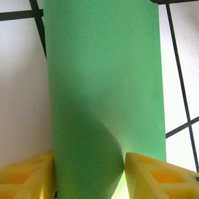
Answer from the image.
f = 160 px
The forward distance from the fingertips along the gripper's pointing direction to the paper at pixel 105,74 is 2.4 centimetres.
Getting the TCP in line with the paper at pixel 105,74 takes 0.9 centimetres to the right and 4.3 centimetres up.
